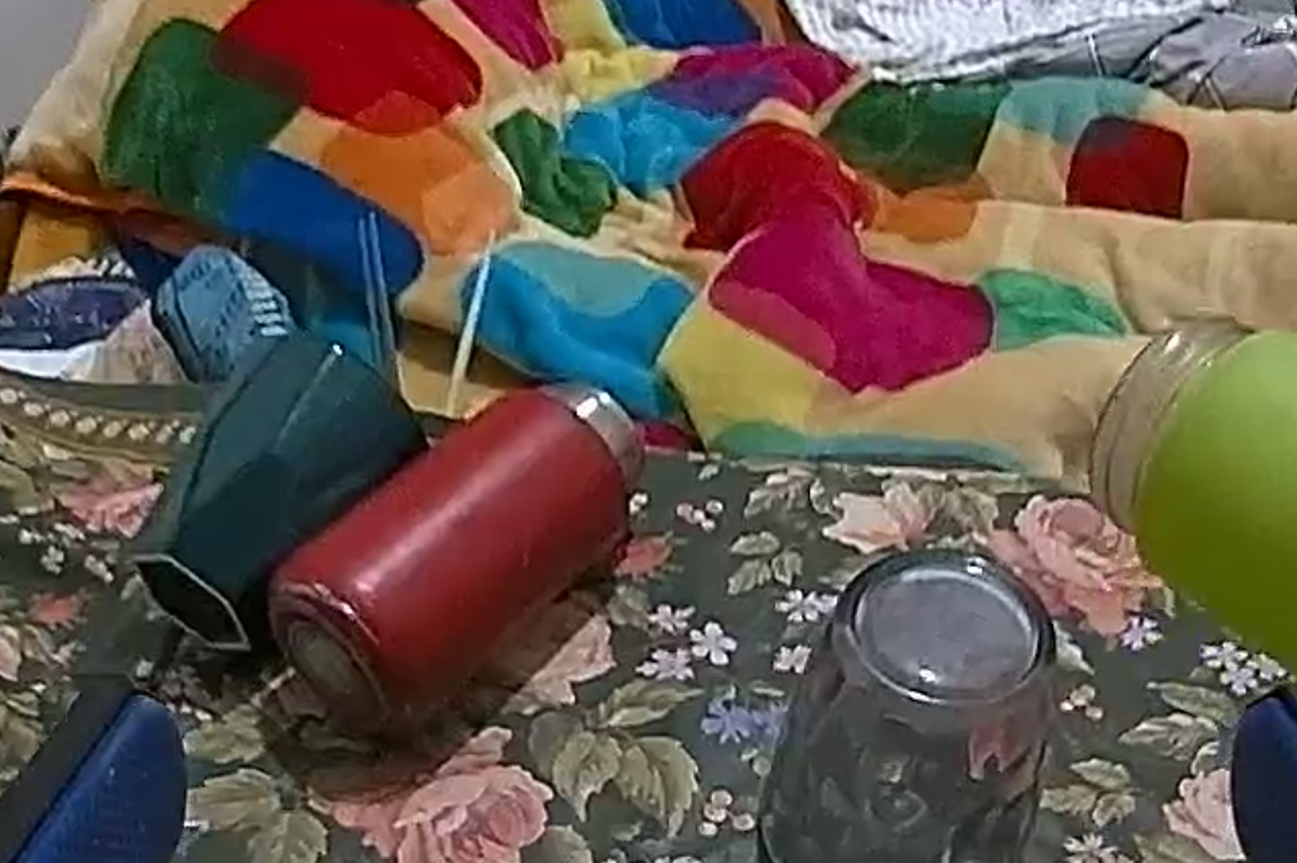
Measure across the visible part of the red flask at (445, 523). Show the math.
Real size: about 5.6 cm
Opposite edges: (400, 470), (526, 618)
Size in pixels = sqrt((526 - 400)^2 + (618 - 470)^2) = 194 px
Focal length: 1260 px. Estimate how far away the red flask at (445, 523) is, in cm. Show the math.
Depth = focal length * real size / size in pixels = 1260 * 5.6 / 194 = 36.4 cm
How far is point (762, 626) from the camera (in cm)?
38.5
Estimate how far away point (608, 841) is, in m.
0.320
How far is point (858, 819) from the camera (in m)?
0.280
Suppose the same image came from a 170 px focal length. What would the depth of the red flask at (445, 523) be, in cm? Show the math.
Depth = focal length * real size / size in pixels = 170 * 5.6 / 194 = 4.9 cm
